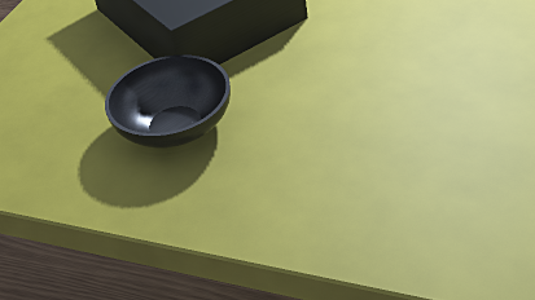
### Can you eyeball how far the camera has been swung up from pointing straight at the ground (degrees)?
48

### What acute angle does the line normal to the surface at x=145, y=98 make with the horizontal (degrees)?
51

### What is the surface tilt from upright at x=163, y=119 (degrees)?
90

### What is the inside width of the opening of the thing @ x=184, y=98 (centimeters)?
10.1

